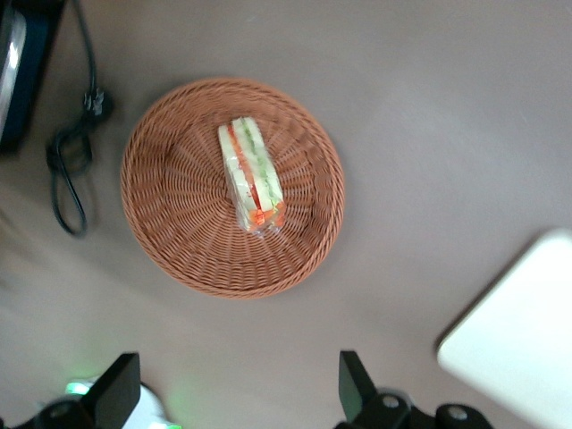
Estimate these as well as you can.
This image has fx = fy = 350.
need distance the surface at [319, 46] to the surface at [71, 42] 32.5 centimetres.
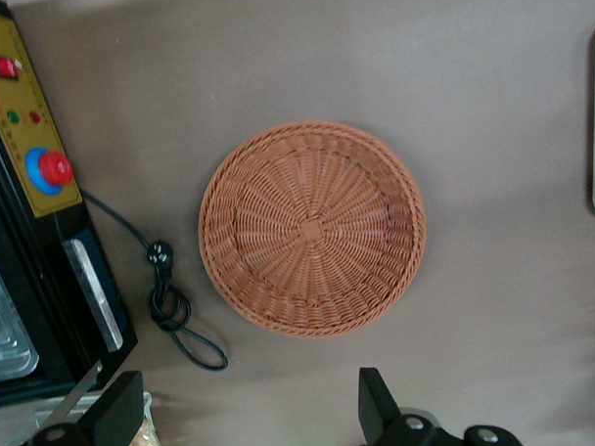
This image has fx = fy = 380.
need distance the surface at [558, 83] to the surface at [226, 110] 43.7 centimetres.
